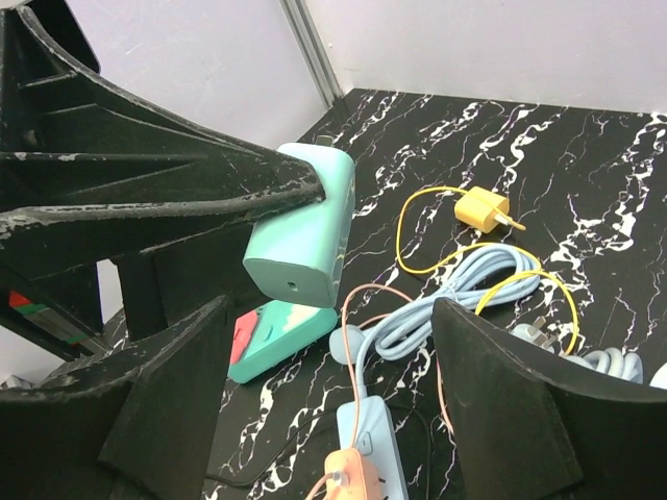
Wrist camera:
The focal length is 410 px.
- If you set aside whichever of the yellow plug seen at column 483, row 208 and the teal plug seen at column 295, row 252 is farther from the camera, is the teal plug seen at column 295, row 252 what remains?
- yes
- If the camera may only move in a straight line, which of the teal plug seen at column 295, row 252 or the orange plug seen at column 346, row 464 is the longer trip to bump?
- the orange plug
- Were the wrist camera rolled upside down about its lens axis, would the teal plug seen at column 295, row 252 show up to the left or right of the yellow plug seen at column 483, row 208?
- right
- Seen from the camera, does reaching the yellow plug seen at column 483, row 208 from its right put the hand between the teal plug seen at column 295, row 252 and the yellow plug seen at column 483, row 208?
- no
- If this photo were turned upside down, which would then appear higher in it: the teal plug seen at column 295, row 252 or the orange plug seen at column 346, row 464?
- the orange plug
